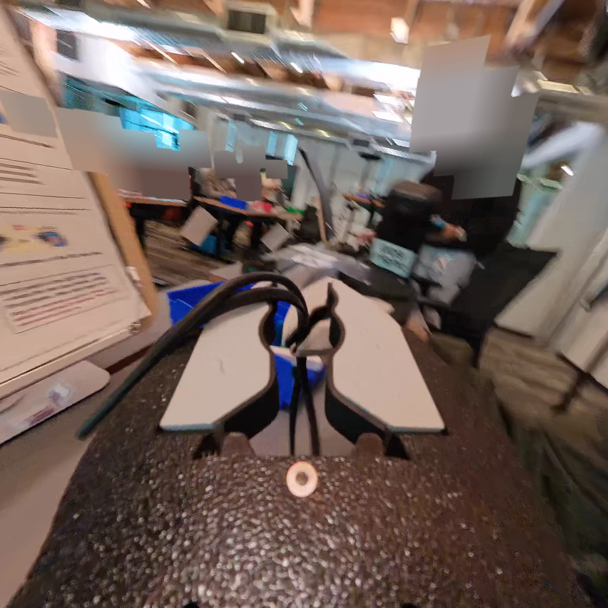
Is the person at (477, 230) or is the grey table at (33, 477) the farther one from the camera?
person

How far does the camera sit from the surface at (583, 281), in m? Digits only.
3.013

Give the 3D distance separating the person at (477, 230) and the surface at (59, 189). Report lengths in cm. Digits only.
149.3

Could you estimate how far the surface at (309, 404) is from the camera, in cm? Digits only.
32.6

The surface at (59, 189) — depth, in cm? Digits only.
29.8

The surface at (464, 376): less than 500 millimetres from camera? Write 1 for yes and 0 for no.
1

